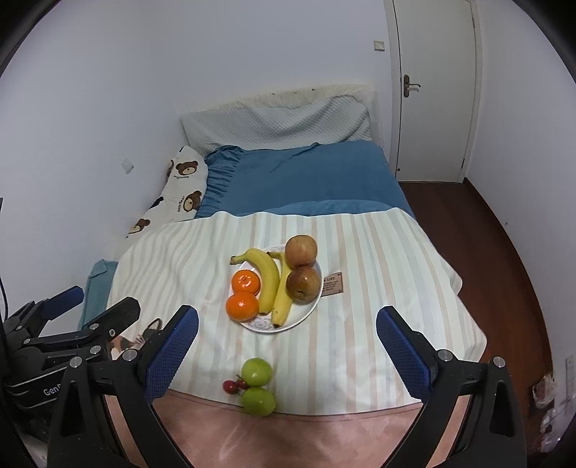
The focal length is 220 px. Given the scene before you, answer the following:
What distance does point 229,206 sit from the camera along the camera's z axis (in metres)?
1.20

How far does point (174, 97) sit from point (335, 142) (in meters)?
1.34

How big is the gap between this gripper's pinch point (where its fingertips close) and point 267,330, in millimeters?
280

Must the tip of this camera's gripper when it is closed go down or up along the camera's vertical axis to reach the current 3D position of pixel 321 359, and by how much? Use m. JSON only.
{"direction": "down", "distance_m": 0.151}

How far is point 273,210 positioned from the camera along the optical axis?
591 mm

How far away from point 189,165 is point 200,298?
121.9 cm

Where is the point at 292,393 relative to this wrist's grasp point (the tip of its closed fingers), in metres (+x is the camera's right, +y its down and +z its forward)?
(0.006, 0.204, 0.166)

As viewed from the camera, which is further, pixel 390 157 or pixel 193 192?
pixel 390 157

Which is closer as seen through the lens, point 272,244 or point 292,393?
point 292,393

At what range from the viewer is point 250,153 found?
1.57m

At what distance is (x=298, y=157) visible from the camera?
4.633ft

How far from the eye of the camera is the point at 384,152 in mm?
1638

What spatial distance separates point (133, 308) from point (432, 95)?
79.59 inches

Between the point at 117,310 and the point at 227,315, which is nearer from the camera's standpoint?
the point at 117,310

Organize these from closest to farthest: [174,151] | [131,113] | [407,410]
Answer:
[407,410] < [131,113] < [174,151]

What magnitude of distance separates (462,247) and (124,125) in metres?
2.35

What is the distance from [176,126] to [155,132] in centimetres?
27.1

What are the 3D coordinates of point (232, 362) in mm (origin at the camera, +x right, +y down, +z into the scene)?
(-101, 220, 357)

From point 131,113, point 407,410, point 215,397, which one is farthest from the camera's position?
point 131,113

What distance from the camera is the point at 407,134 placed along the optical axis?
4.866 feet

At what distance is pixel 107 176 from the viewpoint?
862 millimetres

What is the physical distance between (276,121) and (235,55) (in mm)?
616

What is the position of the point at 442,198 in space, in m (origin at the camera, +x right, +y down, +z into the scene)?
(1.356, -0.383, 1.589)

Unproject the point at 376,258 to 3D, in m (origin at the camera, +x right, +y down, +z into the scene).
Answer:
(0.174, 0.032, 0.415)

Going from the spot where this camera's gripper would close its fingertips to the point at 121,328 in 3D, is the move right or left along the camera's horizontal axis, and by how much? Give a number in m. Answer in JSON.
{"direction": "left", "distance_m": 0.105}

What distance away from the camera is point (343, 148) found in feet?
4.59

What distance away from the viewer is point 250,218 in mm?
566
